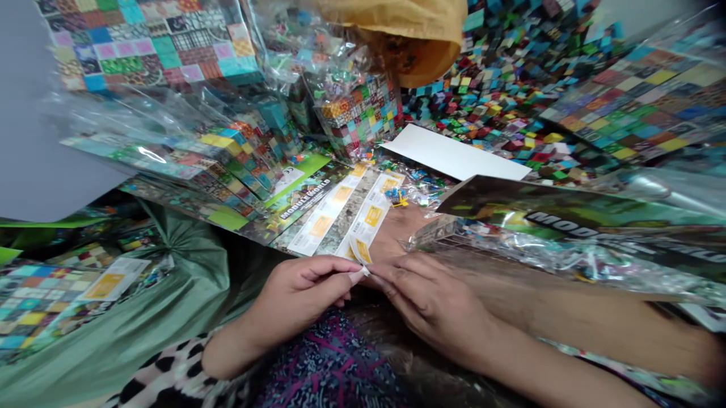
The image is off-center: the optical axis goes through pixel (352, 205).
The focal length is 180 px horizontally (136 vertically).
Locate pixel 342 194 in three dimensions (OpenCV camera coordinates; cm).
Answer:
(-1.9, -2.9, 35.0)

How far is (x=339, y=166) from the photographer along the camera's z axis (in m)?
0.383

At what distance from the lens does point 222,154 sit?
0.212m

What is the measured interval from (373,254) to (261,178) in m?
0.245

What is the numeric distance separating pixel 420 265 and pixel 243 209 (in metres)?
0.263

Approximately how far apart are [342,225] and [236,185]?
0.176m

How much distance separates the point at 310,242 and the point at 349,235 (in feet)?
0.263

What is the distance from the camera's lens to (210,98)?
20.7cm

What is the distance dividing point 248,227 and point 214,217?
75 millimetres

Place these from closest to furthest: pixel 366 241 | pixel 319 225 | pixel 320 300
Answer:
pixel 320 300 < pixel 366 241 < pixel 319 225

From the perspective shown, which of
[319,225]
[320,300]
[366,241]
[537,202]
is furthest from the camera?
[319,225]

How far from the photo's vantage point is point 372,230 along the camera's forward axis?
293 mm

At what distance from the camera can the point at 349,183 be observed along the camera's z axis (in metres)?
0.369

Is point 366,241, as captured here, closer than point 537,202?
No

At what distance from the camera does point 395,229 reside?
305mm

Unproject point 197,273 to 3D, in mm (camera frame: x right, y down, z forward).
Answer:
(-361, 208, 419)

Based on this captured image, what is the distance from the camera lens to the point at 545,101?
46.0 cm

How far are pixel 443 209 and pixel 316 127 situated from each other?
0.351 meters

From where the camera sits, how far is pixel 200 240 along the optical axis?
0.449 meters

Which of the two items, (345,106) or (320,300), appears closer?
(320,300)

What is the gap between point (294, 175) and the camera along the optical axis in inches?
14.53

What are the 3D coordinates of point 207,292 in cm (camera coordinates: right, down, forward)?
(-32.4, 25.4, 40.1)

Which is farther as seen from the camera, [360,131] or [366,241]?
[360,131]
